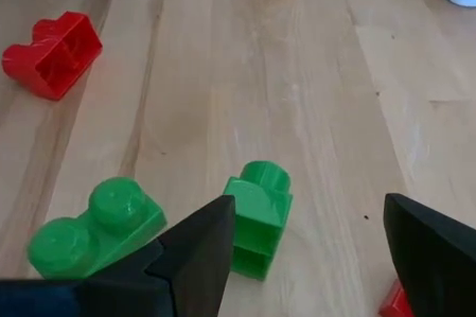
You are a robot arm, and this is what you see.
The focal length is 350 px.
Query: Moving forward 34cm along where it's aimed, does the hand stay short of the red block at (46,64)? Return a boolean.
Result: false
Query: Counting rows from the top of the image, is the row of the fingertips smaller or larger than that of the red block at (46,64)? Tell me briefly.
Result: The row number is larger for the fingertips.
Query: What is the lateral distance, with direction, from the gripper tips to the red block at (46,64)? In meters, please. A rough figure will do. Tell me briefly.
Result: The off-center distance of the red block at (46,64) from the gripper centerline is 0.17m left.
